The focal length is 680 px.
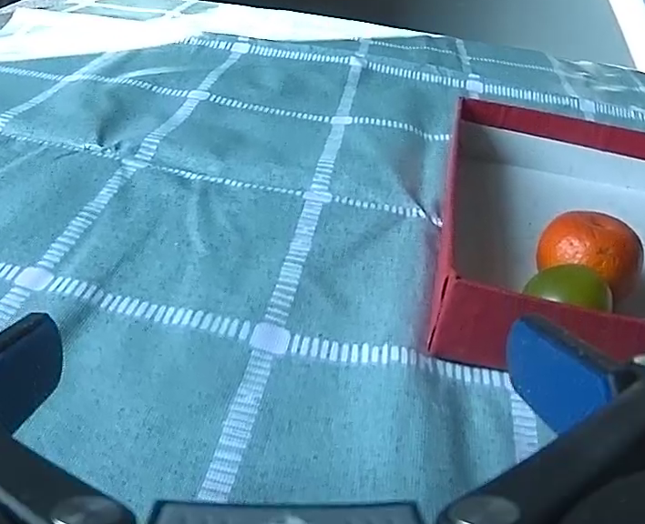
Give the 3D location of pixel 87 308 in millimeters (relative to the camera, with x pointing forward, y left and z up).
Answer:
(230, 82, -18)

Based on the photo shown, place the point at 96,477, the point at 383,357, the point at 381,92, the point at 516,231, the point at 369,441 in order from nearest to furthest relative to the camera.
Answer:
the point at 96,477 < the point at 369,441 < the point at 383,357 < the point at 516,231 < the point at 381,92

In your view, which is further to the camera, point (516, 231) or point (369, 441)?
point (516, 231)

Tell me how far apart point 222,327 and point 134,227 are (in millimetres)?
74

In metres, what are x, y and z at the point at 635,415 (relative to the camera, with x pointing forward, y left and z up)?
(0.085, -0.042, -0.022)

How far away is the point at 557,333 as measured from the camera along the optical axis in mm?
132

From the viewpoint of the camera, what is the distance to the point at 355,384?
0.220 meters

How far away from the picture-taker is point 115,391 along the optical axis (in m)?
0.200

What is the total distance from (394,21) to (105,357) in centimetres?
112.0

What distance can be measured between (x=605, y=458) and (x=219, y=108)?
0.357 meters

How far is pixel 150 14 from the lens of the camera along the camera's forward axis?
579mm

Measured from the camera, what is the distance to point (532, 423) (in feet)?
0.699

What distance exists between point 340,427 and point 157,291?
0.088 m

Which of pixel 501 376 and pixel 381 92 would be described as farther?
pixel 381 92

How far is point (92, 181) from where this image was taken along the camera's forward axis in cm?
30.2

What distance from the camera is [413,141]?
388mm

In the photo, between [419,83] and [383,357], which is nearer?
[383,357]

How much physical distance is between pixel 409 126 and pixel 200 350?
238 millimetres

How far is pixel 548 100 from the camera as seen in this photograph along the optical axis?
487 millimetres

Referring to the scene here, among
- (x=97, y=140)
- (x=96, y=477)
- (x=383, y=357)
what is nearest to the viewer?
(x=96, y=477)

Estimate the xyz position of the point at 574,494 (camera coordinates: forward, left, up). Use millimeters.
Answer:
(69, -28, -27)

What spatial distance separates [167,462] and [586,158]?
0.293 meters

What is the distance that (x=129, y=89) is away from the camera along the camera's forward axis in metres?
0.406
